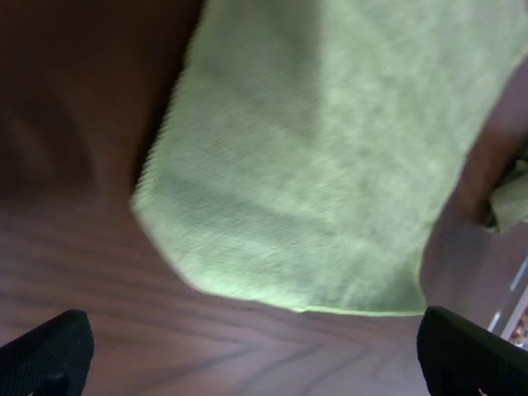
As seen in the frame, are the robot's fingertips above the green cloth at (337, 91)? No.
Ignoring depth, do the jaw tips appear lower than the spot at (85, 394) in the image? No.
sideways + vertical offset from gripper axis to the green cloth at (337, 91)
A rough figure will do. Right: 5 cm, up: 4 cm.
